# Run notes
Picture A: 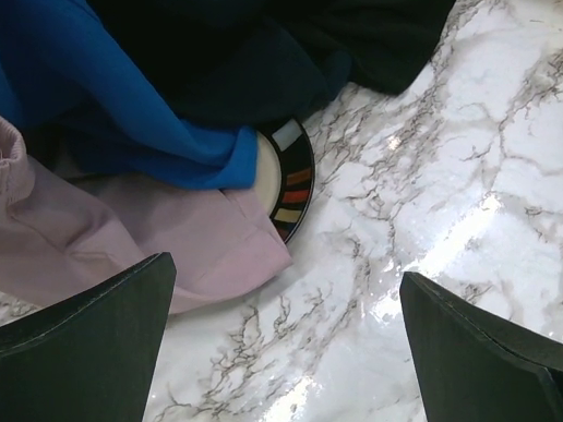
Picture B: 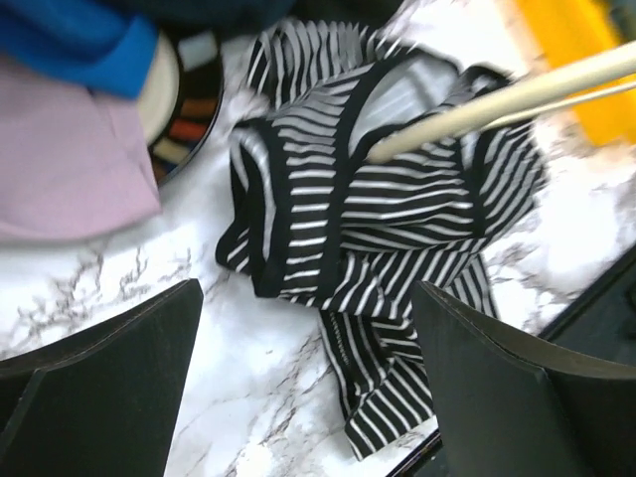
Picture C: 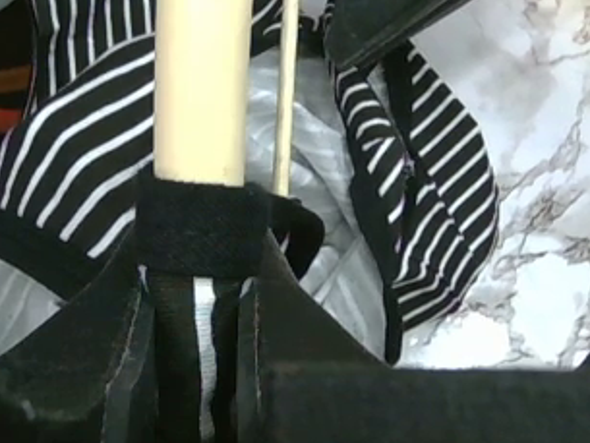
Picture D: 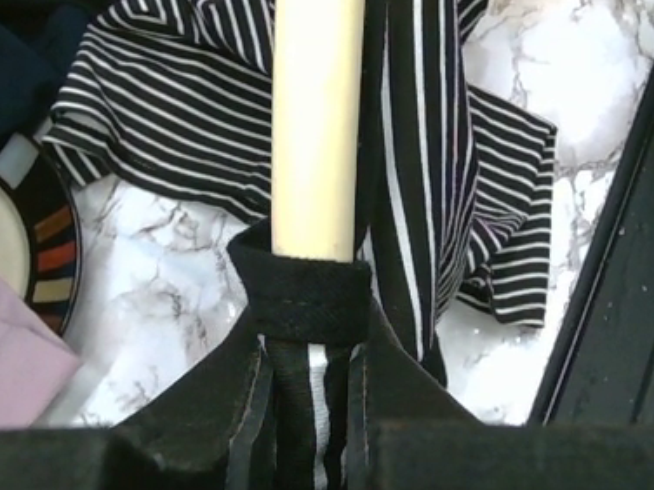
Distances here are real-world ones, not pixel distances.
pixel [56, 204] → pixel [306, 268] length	32.9 centimeters.
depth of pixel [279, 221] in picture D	9.7 centimeters.
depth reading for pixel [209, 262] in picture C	9.5 centimeters.
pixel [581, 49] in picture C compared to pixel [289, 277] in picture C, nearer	Pixel [289, 277] in picture C.
